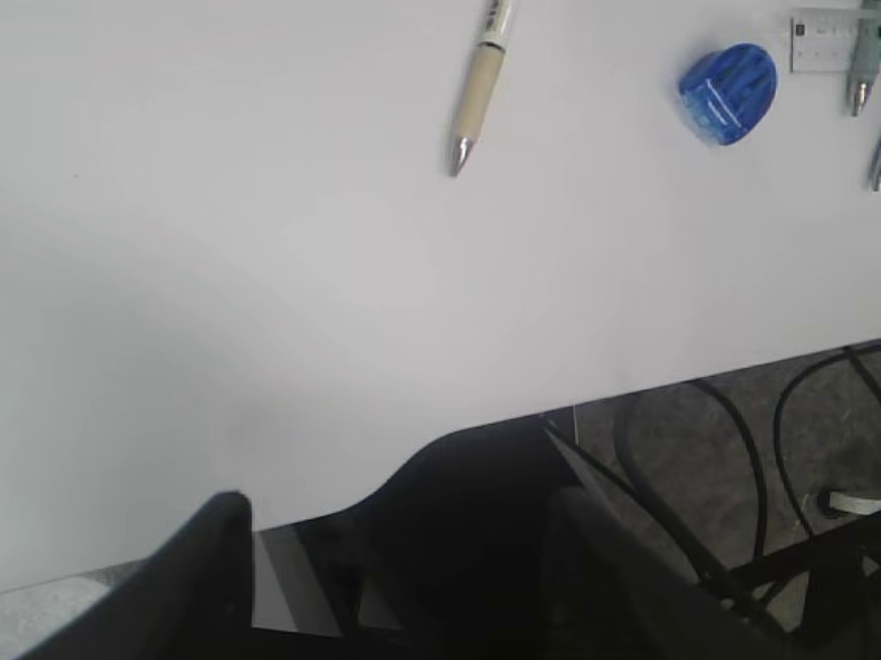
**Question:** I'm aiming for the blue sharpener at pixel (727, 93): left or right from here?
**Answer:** right

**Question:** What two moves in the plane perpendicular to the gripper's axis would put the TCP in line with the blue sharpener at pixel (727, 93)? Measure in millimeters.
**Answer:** right: 147 mm, then up: 55 mm

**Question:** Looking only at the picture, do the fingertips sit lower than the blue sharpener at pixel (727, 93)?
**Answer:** yes

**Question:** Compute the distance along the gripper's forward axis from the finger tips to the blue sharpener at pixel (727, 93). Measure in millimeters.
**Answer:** approx. 258 mm

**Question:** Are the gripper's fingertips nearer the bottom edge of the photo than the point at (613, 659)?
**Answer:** no

